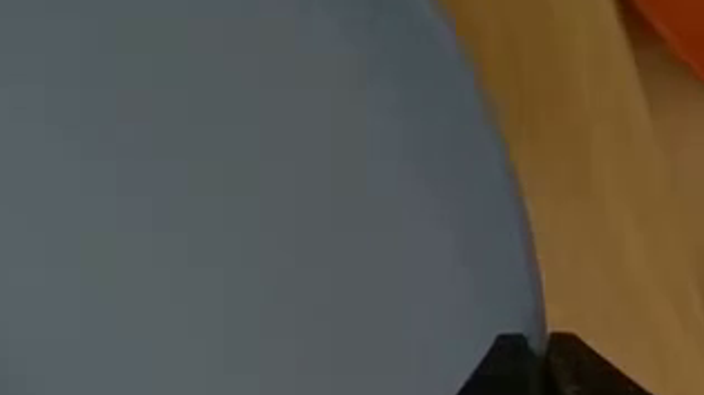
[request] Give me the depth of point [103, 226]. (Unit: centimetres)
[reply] 15.8
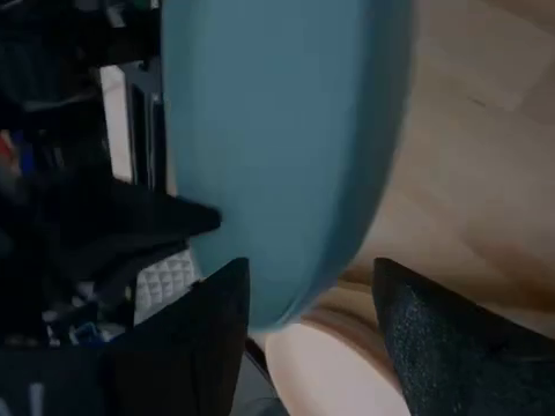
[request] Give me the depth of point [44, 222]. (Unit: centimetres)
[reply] 17.6
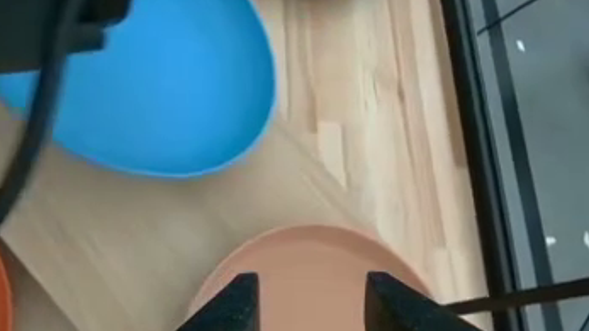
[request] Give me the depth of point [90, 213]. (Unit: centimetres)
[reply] 31.5
